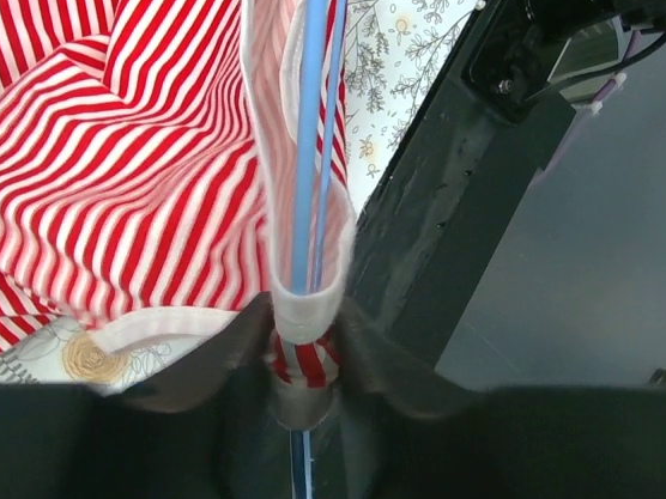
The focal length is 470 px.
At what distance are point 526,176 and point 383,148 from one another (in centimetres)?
14.1

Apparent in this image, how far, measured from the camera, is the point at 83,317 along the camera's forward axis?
9.61 inches

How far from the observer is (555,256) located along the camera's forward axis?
436 millimetres

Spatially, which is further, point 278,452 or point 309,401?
point 278,452

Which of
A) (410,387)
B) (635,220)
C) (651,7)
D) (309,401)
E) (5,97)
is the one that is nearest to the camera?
(410,387)

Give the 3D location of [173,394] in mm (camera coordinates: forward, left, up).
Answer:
(69, 24, -22)

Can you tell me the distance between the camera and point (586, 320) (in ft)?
1.51

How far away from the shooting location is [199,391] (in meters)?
0.07

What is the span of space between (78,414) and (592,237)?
0.50 metres

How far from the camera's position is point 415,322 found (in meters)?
0.38

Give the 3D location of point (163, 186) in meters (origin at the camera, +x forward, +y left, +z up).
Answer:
(0.253, 0.093, 0.035)

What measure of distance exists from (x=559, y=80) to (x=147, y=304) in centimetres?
38.3

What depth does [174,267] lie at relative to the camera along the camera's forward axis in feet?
0.82

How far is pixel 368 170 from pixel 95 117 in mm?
189

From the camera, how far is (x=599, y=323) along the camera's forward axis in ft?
1.53

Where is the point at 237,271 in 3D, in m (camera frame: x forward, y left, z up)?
(0.262, 0.054, -0.012)

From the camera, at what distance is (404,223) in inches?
14.58

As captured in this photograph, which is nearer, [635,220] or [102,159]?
[102,159]

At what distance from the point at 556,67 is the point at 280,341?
398 millimetres

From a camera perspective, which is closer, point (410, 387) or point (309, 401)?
point (410, 387)

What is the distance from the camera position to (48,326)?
0.917ft

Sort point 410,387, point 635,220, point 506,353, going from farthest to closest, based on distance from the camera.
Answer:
point 635,220 > point 506,353 > point 410,387
